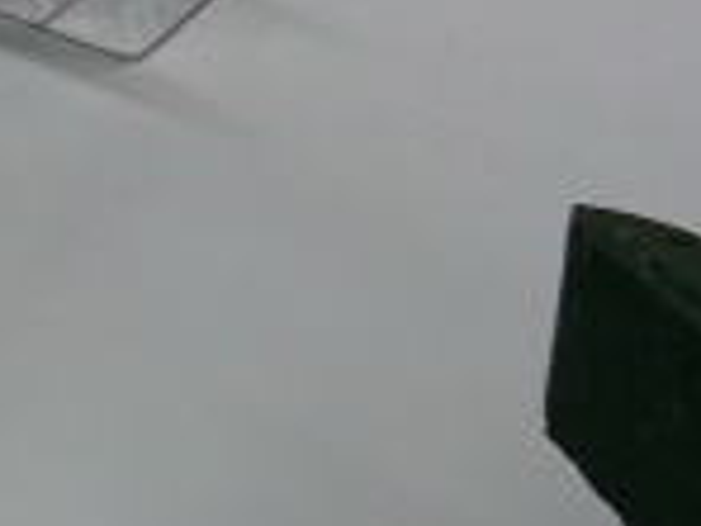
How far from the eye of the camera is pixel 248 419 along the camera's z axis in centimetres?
24.0

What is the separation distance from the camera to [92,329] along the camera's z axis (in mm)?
255

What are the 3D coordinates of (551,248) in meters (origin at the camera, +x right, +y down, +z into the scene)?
(0.050, -0.004, 0.279)

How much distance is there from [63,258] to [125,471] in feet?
0.226

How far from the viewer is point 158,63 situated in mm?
328

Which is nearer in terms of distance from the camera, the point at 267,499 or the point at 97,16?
the point at 267,499

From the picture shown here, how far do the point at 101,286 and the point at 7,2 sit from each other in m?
0.132

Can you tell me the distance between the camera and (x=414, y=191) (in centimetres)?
29.1

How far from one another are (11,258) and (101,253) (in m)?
0.025

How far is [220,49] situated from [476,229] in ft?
0.357

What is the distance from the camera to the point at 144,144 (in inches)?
11.89

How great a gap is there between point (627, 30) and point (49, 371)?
0.692ft

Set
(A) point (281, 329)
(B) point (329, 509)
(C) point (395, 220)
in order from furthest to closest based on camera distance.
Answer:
(C) point (395, 220)
(A) point (281, 329)
(B) point (329, 509)

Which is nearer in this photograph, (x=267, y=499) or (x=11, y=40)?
(x=267, y=499)

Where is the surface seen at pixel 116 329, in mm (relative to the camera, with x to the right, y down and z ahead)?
(-59, 17, 256)

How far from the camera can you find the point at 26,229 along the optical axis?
0.277 m

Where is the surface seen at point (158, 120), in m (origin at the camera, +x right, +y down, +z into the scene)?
(-0.059, -0.043, 0.309)

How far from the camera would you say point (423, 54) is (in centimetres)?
33.3

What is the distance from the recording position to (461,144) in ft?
0.999

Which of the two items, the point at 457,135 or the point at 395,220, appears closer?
the point at 395,220

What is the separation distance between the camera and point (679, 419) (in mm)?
91

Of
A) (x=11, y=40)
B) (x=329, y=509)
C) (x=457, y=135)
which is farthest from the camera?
(x=11, y=40)

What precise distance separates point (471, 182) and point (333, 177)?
3.7cm
